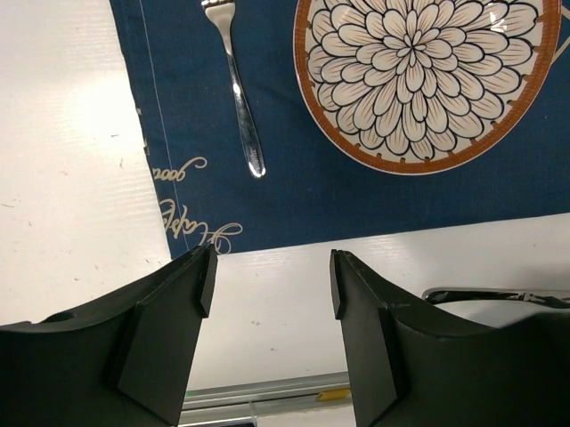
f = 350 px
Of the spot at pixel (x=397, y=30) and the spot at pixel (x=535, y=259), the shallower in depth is the spot at pixel (x=397, y=30).
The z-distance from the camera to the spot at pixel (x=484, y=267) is 37.5 centimeters.
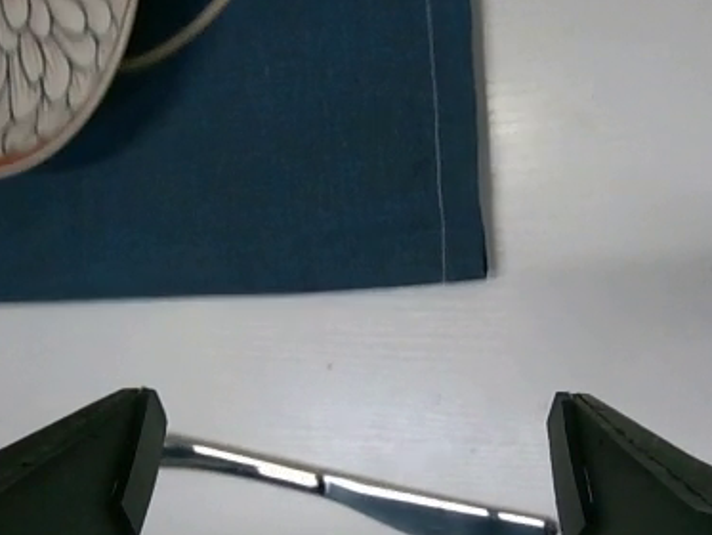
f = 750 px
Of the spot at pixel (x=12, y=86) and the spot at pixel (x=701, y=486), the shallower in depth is the spot at pixel (x=701, y=486).
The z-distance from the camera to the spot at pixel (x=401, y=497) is 34.4 centimeters.
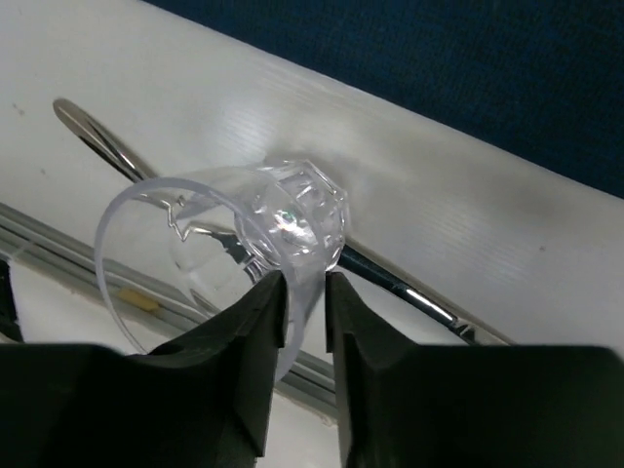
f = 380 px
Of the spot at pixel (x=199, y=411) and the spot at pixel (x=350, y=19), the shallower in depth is the spot at pixel (x=199, y=411).
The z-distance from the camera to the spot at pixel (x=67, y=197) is 25.9 centimeters.
